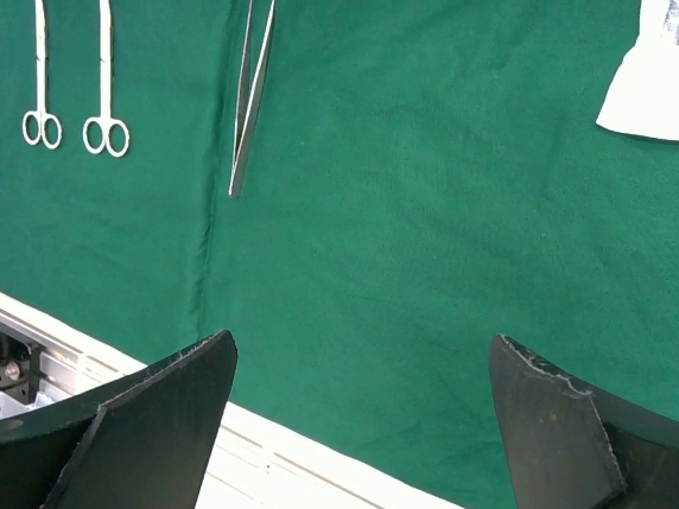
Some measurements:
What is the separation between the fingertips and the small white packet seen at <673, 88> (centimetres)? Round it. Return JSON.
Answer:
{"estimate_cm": 19}
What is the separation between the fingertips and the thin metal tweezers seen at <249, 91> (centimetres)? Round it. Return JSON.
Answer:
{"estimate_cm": 24}
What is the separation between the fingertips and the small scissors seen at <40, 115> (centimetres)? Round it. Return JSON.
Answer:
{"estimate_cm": 42}
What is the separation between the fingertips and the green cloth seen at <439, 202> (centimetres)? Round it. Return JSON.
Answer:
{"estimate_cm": 15}
